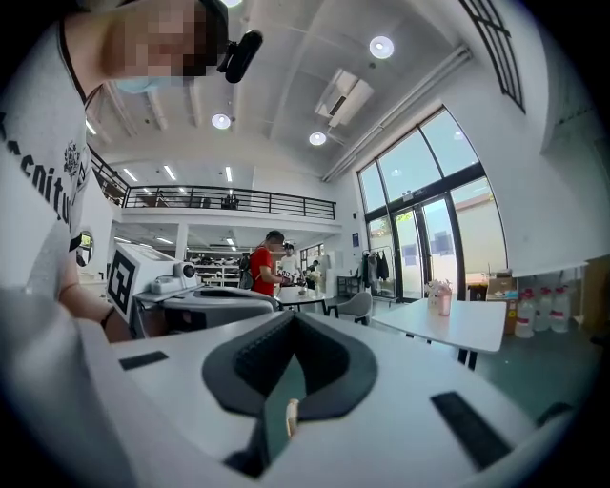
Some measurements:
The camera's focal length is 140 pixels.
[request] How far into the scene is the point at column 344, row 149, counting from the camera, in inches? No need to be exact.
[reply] 174in
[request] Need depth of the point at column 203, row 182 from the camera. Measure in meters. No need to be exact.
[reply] 5.12m
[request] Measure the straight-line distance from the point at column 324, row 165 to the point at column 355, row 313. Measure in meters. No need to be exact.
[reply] 5.63m
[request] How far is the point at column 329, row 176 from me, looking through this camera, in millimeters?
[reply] 5311mm
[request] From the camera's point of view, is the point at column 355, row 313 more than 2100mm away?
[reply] No
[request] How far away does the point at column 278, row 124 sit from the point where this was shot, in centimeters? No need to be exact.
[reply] 391cm
